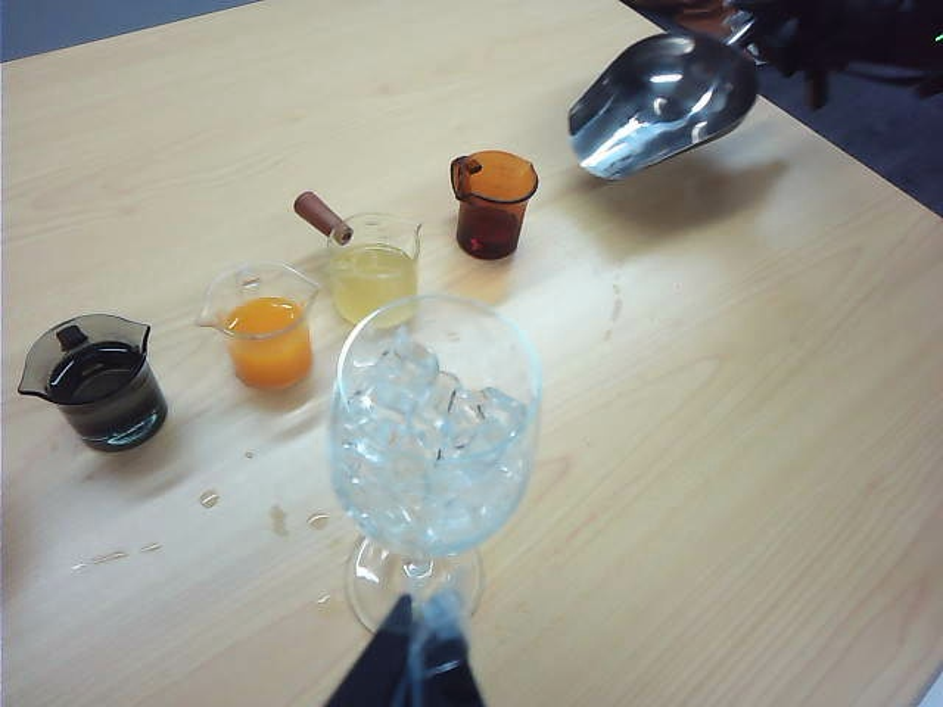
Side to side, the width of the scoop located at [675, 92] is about 16.2 centimeters.
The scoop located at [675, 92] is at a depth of 56.3 centimeters.
